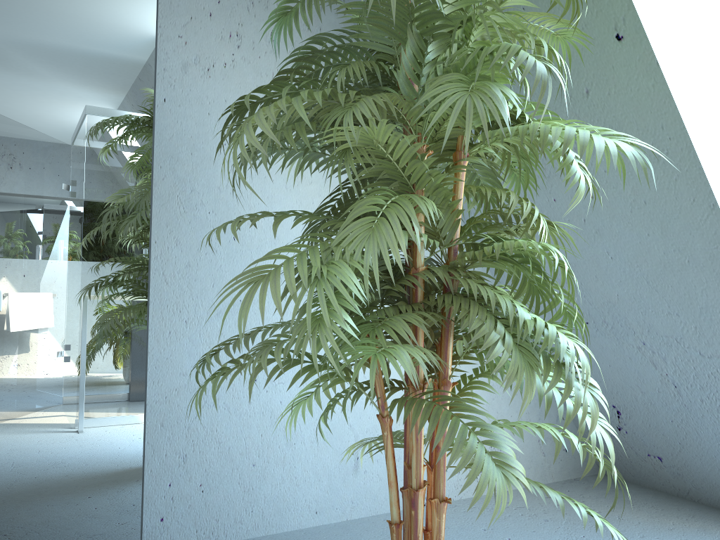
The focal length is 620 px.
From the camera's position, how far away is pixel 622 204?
2.07m

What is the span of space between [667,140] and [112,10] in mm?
1813

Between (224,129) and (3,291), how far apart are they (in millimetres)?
1082

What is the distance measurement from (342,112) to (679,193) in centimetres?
127

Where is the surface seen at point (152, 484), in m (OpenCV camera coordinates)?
(-0.69, 0.72, 2.09)

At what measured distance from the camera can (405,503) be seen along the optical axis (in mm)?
1385

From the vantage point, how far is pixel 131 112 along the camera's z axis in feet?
6.90

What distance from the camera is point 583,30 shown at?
5.93 feet

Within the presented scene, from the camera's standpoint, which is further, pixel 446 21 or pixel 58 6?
pixel 58 6

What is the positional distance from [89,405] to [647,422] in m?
2.20

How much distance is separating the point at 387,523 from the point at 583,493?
39.2 inches

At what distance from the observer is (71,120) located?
2013 millimetres

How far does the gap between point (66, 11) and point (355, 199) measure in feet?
4.26

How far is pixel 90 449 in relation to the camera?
79.1 inches

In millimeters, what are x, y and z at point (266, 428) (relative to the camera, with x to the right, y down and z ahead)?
(-342, 582, 2290)

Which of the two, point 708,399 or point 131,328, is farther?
point 708,399

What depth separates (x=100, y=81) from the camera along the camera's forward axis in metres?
2.06

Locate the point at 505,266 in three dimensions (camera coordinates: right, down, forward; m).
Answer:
(0.31, -0.01, 1.34)

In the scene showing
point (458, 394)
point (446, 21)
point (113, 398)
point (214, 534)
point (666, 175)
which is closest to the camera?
point (446, 21)

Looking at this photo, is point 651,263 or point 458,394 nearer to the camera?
point 458,394

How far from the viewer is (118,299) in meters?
2.07

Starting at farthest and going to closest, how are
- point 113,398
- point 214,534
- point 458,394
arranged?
1. point 214,534
2. point 113,398
3. point 458,394

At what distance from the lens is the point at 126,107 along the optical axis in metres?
2.10
